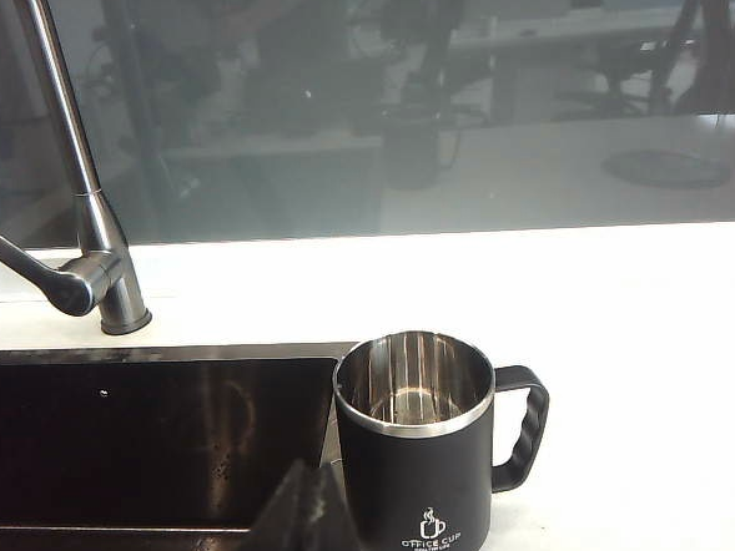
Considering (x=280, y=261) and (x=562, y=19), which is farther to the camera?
(x=280, y=261)

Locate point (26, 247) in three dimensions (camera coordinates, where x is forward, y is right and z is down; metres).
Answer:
(0.624, -0.373, -0.031)

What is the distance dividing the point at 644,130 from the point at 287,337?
15.65 inches

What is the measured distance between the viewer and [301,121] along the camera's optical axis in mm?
558

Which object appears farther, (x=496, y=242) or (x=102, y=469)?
(x=496, y=242)

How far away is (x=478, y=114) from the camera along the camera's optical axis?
1.798 ft

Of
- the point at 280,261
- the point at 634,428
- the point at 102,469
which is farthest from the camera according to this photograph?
the point at 280,261

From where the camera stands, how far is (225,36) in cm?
52.4

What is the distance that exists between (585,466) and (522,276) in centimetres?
25.6

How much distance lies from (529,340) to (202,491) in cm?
30.0

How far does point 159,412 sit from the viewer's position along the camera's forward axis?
1.671 ft

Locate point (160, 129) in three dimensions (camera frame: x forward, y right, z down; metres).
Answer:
(0.567, -0.207, -0.147)

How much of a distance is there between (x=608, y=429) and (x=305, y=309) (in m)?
0.30

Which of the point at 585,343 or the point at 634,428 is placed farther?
the point at 585,343

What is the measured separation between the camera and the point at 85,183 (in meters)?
0.51

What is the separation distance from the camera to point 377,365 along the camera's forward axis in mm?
329

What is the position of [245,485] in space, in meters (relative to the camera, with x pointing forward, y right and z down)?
(0.437, -0.093, 0.160)

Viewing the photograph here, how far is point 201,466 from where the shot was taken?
1.507ft

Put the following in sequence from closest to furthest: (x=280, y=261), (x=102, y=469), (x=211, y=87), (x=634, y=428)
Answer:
1. (x=634, y=428)
2. (x=102, y=469)
3. (x=211, y=87)
4. (x=280, y=261)

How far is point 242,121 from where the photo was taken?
1.838ft

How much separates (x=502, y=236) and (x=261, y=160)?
26.1 cm

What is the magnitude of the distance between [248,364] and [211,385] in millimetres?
38

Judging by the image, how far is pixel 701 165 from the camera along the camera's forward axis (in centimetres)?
56.1
